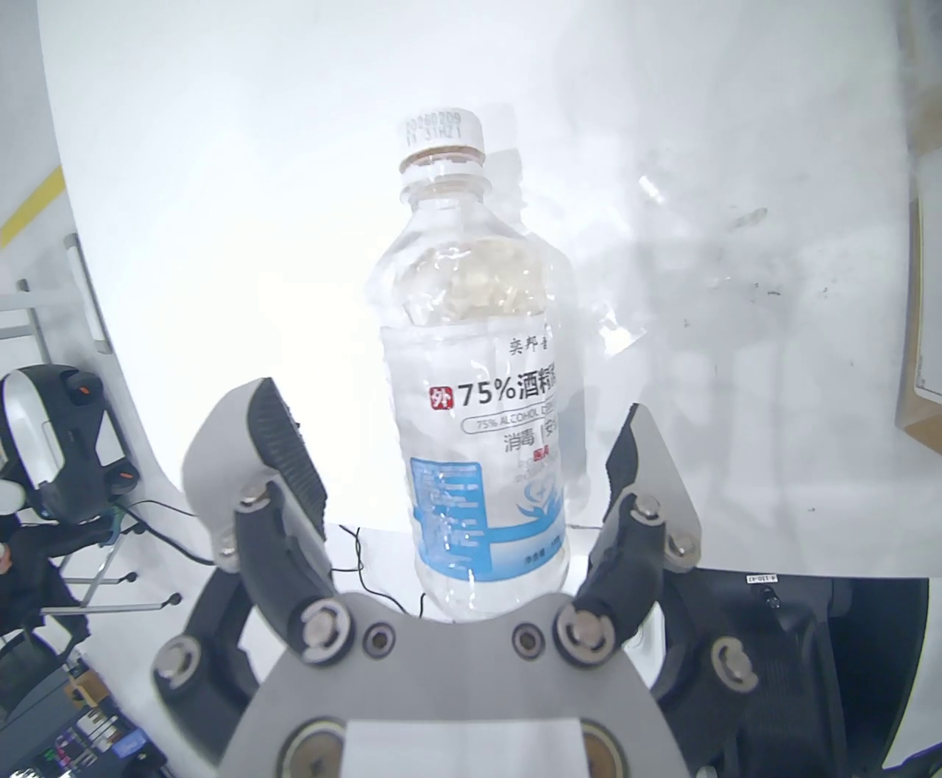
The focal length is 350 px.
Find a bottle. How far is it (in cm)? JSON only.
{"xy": [459, 298], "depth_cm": 9.4}
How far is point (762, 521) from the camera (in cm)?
14.3
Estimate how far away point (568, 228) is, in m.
0.14
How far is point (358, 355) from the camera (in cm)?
19.4
